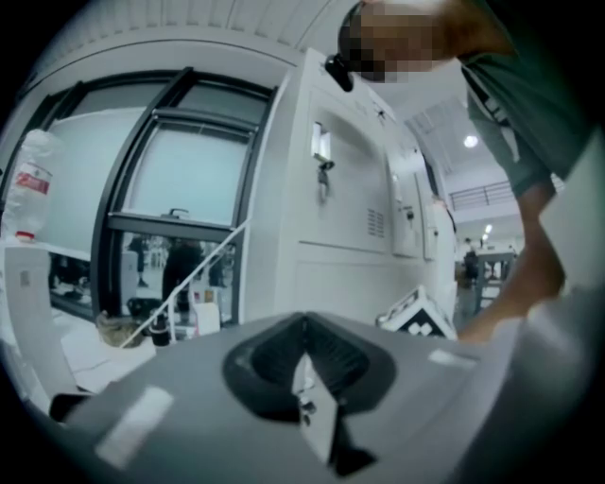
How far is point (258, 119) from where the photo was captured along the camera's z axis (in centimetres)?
105.3

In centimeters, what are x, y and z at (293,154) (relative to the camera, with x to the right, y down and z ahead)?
(-1.8, -15.4, 22.7)

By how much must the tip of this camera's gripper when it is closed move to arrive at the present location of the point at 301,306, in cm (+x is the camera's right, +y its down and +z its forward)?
(-1.2, 4.9, 10.3)

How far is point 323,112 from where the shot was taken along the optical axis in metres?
0.28

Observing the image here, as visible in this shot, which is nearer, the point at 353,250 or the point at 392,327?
the point at 392,327

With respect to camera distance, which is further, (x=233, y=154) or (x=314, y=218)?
(x=233, y=154)

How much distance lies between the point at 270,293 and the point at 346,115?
0.50m

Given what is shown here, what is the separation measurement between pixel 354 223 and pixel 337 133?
0.743ft

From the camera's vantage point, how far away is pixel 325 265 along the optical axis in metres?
0.24

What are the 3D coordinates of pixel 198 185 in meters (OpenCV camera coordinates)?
(-0.688, -0.372, 0.778)

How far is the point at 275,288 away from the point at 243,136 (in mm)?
1199

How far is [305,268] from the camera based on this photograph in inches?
8.72

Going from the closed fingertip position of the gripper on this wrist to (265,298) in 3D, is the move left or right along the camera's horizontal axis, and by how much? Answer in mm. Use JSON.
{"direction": "left", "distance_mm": 72}

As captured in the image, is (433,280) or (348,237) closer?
(348,237)

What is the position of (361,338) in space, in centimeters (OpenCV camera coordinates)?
(3.0, 5.1, 6.3)

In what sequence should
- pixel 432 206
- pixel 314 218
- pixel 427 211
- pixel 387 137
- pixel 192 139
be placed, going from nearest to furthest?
pixel 314 218
pixel 387 137
pixel 427 211
pixel 432 206
pixel 192 139

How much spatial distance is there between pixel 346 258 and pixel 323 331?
0.19 m

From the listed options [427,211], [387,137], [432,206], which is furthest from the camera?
[432,206]

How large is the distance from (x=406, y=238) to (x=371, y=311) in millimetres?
265

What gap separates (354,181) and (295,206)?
0.17 metres

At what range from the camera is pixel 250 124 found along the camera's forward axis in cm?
87.1

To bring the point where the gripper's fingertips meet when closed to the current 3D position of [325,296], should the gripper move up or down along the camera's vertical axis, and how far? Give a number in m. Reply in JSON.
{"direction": "down", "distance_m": 0.041}

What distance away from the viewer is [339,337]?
6.9 centimetres

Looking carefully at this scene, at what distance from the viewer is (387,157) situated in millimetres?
402

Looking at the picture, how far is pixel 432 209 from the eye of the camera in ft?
2.08

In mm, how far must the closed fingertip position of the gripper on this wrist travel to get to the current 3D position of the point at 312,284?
116

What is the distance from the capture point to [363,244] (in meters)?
0.29
